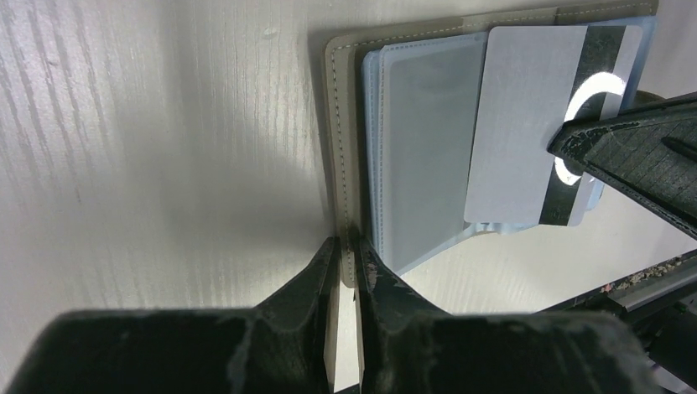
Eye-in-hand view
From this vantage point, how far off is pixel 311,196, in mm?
136
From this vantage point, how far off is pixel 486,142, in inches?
5.9
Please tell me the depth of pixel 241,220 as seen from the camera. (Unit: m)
0.128
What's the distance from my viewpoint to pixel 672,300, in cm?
36.5
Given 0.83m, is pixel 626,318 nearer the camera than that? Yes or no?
Yes
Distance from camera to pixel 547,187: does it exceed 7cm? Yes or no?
Yes
